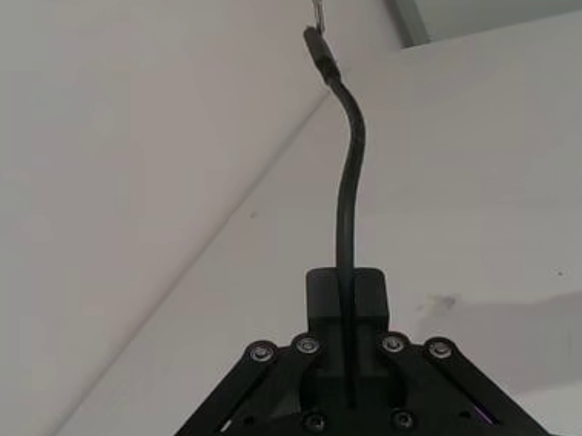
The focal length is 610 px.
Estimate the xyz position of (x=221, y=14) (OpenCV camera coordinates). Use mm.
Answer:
(-76, -226, 693)

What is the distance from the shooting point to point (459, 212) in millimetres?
503

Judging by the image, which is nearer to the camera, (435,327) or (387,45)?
(435,327)

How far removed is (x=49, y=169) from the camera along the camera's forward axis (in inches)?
20.72

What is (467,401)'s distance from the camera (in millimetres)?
126

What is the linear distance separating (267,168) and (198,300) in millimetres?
223

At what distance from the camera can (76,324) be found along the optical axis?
54.3 centimetres

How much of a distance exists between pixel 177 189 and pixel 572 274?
0.396 m

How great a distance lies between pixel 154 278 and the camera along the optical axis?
2.010ft

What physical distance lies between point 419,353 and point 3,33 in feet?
1.552

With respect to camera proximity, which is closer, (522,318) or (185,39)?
(522,318)

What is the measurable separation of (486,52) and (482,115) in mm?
154

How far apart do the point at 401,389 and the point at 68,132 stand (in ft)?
1.554

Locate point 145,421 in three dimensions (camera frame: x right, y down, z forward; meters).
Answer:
(-0.115, 0.161, 0.477)

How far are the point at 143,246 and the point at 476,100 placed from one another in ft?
1.243

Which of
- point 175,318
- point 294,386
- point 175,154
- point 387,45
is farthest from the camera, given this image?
point 387,45

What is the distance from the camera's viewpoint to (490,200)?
49.8cm

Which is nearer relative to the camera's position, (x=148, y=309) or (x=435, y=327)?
(x=435, y=327)

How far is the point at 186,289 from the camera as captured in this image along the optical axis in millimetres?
607

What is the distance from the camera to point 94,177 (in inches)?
22.09

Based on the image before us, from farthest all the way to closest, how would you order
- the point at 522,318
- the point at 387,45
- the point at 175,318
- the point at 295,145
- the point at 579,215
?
the point at 387,45, the point at 295,145, the point at 175,318, the point at 579,215, the point at 522,318

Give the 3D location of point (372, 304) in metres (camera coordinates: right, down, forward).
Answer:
(0.021, 0.022, 0.155)

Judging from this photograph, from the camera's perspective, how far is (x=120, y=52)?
0.585 m
